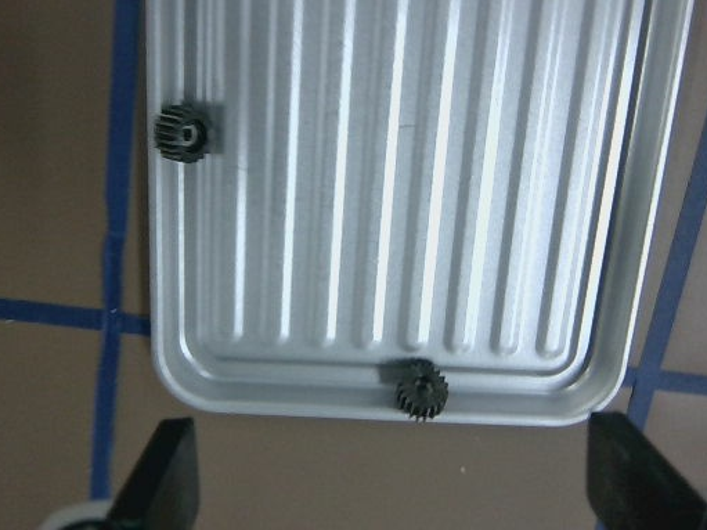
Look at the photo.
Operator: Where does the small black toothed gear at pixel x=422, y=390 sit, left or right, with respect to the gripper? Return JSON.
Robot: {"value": "right"}
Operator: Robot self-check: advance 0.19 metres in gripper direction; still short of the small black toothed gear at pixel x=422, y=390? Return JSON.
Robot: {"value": false}
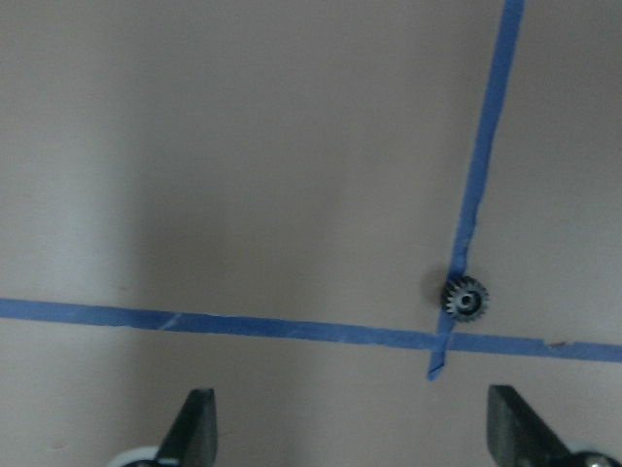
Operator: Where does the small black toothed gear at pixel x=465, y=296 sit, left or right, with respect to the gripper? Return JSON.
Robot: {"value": "right"}
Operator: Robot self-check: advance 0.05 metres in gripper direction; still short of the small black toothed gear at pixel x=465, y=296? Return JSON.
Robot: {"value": true}
